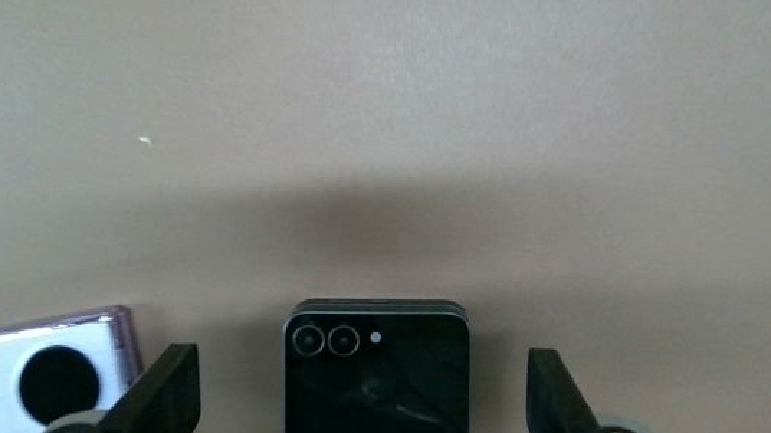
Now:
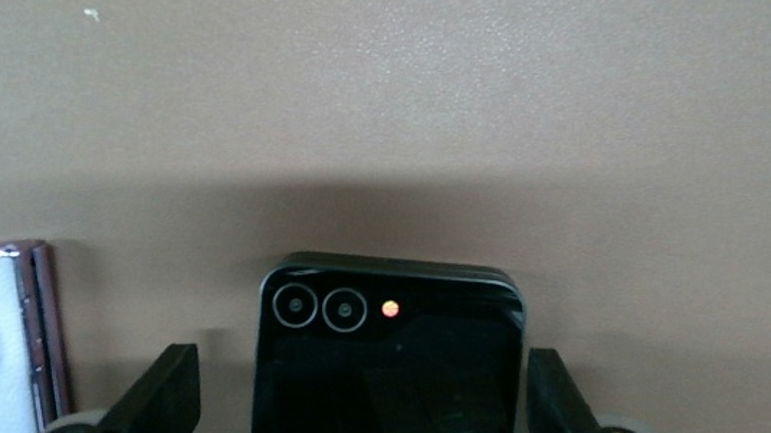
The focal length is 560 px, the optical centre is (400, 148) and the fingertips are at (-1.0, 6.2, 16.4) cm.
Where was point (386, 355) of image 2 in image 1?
[375, 370]
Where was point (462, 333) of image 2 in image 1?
[427, 351]
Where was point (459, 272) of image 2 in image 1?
[421, 307]
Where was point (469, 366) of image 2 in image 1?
[435, 375]
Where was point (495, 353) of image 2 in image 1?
[452, 368]
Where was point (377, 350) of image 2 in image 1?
[369, 366]
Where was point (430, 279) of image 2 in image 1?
[401, 315]
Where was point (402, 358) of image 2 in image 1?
[386, 372]
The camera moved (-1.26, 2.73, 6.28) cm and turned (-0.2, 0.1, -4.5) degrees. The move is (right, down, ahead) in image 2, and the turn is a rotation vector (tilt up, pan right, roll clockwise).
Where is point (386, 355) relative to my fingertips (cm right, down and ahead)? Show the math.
Match in image 1: (375, 370)
Lens distortion: small
Corrected for the turn = (375, 370) rotated by (0.2, -0.1, 4.5) degrees = (357, 365)
Parallax in x = 357 - 386 = -29 px
Pixels from centre = 357 - 400 = -43 px
Depth = (focal length * move right - pixels from centre * move ahead) / parallax = (560 * (-1.26) - (-43) * 6.28) / (-29) = (-705.6 - (-270.04)) / (-29) = -435.56 / (-29) = 15.0 cm
Right of the camera = (x - centre x) * depth / focal length = (386 - 400) * 15.0 / 560 = -0.4 cm
Down from the camera = (y - centre y) * depth / focal length = (355 - 148) * 15.0 / 560 = 5.5 cm
Offset = (right, down, depth) - fingertips = (-0.4, 5.5, 15.0) - (-1.0, 6.2, 16.4) = (0.6, -0.7, -1.4) cm
If I closed now, would that point be between the fingertips? yes
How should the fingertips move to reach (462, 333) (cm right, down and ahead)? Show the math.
Match in image 1: (427, 351)
Lens distortion: small
Corrected for the turn = (427, 351) rotated by (0.2, -0.1, 4.5) degrees = (410, 350)
Parallax in x = 410 - 462 = -52 px
Pixels from centre = 410 - 400 = 10 px
Depth = (focal length * move right - pixels from centre * move ahead) / parallax = (560 * (-1.26) - 10 * 6.28) / (-52) = (-705.6 - 62.8) / (-52) = -768.4 / (-52) = 14.8 cm
Right of the camera = (x - centre x) * depth / focal length = (462 - 400) * 14.8 / 560 = 1.6 cm
Down from the camera = (y - centre y) * depth / focal length = (333 - 148) * 14.8 / 560 = 4.9 cm
Offset = (right, down, depth) - fingertips = (1.6, 4.9, 14.8) - (-1.0, 6.2, 16.4) = (2.6, -1.3, -1.6) cm
If I closed now, would that point be between the fingertips? maybe
